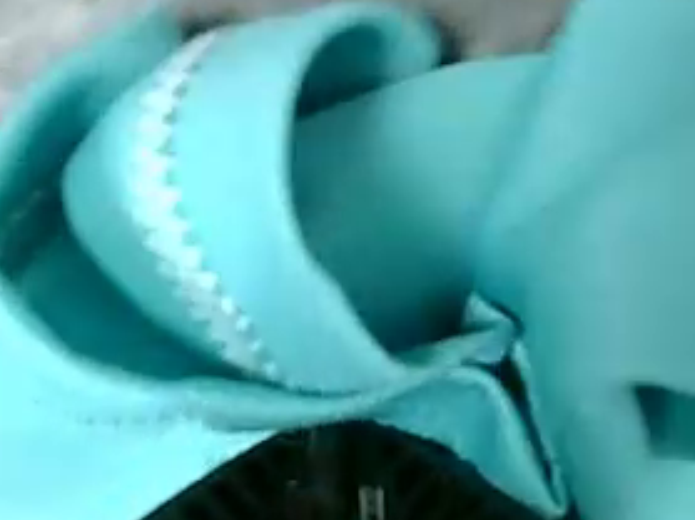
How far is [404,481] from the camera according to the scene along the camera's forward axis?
0.118m

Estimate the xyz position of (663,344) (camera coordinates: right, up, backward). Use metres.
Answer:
(0.035, -0.009, -0.124)

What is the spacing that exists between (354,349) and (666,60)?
4.4cm

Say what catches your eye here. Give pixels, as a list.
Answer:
- rolled hem [185,217]

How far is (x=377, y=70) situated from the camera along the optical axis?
0.119 metres

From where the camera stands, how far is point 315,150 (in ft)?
0.396

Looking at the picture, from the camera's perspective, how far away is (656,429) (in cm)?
13.3

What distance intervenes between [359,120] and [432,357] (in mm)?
27

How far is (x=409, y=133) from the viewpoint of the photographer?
119 millimetres

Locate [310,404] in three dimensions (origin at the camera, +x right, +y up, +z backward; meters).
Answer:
(-0.004, -0.017, -0.130)

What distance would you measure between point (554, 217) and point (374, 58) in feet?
0.083

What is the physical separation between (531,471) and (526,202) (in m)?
0.033

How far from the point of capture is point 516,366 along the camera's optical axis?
12.8 cm

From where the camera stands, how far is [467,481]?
0.116m

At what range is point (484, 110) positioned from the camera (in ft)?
0.388
